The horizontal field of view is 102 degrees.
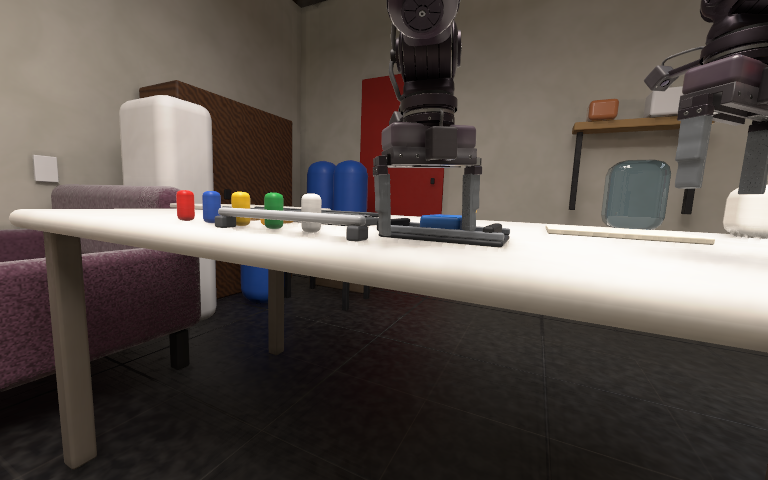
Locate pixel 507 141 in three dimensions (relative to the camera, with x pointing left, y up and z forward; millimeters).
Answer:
(-1107, 883, 2818)

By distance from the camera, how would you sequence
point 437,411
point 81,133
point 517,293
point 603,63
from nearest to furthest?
point 517,293, point 437,411, point 81,133, point 603,63

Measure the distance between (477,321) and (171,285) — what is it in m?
1.82

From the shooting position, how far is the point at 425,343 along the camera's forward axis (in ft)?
5.99

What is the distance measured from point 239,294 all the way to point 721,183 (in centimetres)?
372.2

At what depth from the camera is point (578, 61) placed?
8.325ft

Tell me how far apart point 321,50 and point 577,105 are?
271.3 centimetres

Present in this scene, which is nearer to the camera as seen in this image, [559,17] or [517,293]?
[517,293]

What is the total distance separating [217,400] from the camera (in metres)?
1.25

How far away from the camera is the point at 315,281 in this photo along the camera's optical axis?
2865 mm

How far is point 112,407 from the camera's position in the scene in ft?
3.88

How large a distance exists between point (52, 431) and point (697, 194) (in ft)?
12.31

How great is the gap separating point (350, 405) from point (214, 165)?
1975 mm

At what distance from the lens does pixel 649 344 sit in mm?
1928

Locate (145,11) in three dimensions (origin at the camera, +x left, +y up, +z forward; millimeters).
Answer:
(1712, 1640, 2257)

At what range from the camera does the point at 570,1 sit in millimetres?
2525

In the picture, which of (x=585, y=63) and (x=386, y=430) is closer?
(x=386, y=430)

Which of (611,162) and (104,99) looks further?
(611,162)

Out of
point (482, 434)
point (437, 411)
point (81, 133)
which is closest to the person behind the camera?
point (482, 434)

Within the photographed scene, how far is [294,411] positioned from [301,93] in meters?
3.56

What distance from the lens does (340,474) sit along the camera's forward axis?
929mm

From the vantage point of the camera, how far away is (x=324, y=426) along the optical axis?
44.26 inches

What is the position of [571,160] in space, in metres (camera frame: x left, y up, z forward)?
(-1.562, 0.662, 2.619)
